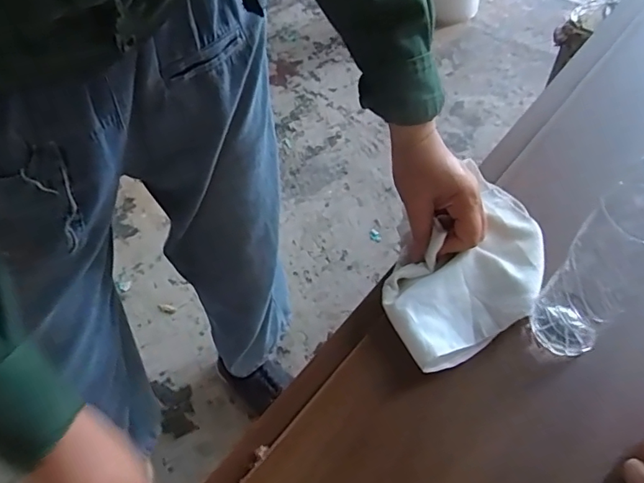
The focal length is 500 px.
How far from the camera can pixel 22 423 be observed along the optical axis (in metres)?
0.30

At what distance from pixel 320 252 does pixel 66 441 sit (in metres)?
0.96

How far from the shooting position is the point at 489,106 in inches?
61.01

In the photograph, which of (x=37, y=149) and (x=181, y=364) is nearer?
(x=37, y=149)

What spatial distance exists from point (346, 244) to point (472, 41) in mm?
1011

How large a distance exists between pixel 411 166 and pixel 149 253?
3.203ft

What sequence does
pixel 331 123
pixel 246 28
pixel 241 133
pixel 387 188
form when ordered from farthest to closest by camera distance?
pixel 331 123 > pixel 387 188 > pixel 241 133 > pixel 246 28

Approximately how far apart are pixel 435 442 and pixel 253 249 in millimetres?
369

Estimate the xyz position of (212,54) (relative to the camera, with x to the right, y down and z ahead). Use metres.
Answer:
(-0.100, -0.171, 0.465)

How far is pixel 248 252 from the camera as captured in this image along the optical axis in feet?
2.23

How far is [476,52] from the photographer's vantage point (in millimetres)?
1710

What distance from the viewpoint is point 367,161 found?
56.58 inches

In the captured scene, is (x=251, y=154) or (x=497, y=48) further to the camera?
(x=497, y=48)

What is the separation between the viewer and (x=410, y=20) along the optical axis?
1.218 ft

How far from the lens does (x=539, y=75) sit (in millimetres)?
1519

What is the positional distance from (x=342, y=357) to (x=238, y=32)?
315 mm

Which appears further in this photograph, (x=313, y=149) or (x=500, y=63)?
(x=500, y=63)

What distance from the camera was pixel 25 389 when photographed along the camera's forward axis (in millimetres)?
308

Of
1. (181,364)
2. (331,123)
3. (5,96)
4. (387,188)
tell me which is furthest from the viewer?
(331,123)

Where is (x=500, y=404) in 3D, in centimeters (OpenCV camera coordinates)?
(14.7, 13.5, 39.9)

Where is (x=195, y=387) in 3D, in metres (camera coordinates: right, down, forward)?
(-0.269, 0.313, 1.071)

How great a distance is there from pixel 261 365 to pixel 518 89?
118.5 centimetres

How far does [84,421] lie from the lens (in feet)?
1.08
